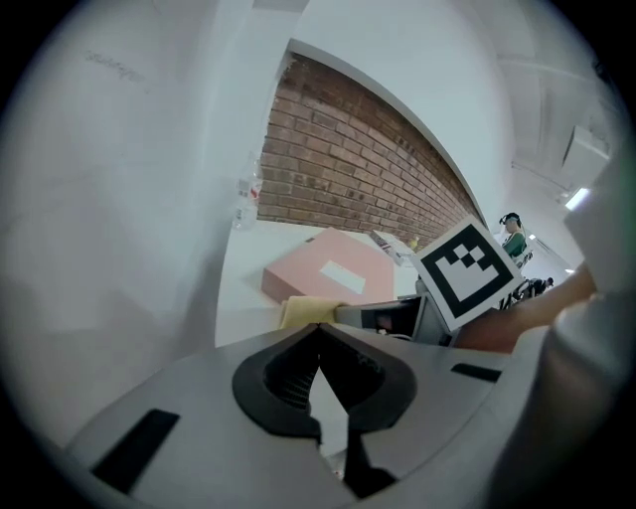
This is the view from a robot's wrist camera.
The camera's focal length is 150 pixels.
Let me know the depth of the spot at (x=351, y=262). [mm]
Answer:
346
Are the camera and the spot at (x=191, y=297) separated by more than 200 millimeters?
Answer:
yes
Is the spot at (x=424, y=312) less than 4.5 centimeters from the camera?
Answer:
no
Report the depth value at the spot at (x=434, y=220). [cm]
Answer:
132.0
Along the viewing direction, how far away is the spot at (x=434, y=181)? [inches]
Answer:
39.4
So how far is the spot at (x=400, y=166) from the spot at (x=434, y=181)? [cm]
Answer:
49.2
